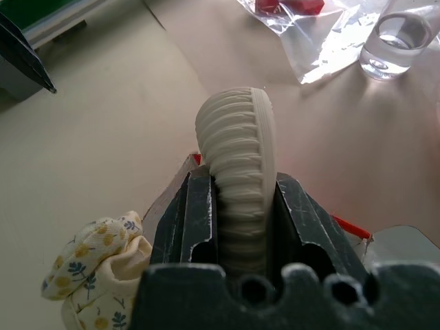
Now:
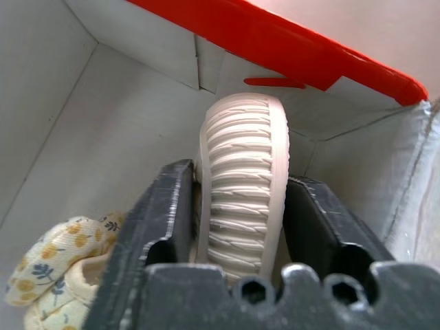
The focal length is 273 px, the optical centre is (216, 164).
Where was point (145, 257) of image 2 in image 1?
on the gripper
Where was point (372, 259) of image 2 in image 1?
on the gripper
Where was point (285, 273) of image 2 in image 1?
on the gripper
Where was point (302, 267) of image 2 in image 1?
on the gripper
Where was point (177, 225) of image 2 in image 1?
on the gripper
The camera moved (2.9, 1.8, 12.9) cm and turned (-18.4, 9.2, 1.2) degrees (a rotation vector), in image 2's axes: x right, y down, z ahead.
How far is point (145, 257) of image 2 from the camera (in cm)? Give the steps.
Match in image 1: it moves with the camera, so can't triangulate
Depth by eye ≈ 5.6 cm
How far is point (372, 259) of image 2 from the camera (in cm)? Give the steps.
Match in image 1: it moves with the camera, so can't triangulate
Depth by eye ≈ 5.7 cm
